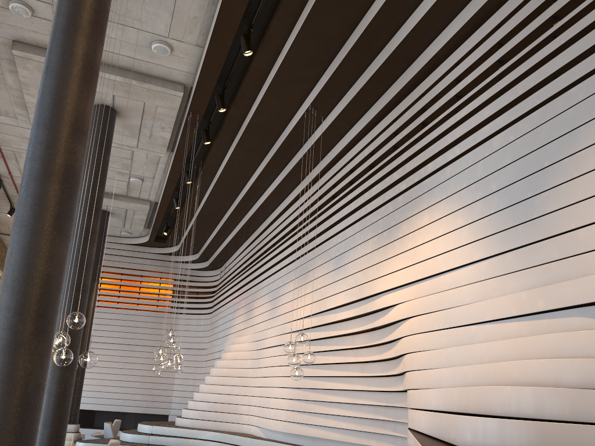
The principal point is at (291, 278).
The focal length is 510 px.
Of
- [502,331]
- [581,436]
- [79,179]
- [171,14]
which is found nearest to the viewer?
[581,436]

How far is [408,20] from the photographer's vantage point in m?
5.34

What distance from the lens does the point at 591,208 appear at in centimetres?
335

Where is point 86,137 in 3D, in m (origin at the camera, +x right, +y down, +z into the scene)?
(-1.50, -1.02, 3.73)

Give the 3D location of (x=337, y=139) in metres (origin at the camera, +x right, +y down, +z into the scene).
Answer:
(0.68, -2.06, 7.57)

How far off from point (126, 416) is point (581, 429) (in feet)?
49.9

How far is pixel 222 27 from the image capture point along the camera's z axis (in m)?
6.19

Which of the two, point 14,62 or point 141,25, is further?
point 14,62

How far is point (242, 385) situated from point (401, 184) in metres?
6.01

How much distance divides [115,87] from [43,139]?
4.71 metres

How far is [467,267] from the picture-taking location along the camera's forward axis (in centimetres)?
448

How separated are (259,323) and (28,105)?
5.57 metres

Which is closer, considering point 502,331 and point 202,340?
point 502,331

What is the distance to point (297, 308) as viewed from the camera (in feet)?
27.5

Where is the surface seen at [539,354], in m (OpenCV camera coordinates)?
(1.62, 0.50, 3.34)

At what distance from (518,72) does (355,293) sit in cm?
311

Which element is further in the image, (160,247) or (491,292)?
(160,247)

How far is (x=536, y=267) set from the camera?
373 centimetres

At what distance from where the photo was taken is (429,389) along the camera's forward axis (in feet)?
14.1

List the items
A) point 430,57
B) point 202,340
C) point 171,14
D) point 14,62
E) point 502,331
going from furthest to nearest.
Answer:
1. point 202,340
2. point 14,62
3. point 171,14
4. point 430,57
5. point 502,331

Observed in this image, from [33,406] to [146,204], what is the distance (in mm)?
9930

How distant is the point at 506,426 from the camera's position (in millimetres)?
2653

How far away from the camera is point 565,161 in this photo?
3.61 m
